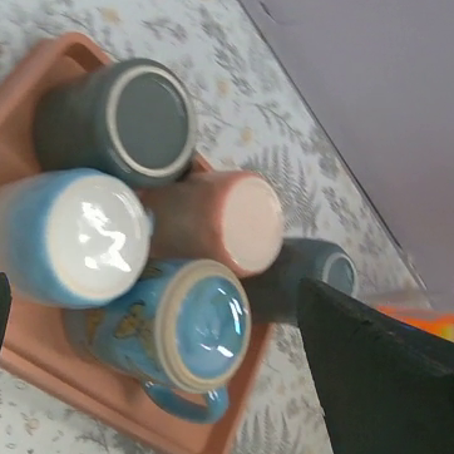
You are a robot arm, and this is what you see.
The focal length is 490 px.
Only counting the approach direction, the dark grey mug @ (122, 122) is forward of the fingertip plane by 6.3 in.
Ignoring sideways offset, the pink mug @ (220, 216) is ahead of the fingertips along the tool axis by 5.9 in.
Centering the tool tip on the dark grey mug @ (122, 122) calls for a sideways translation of 0.8 in left.
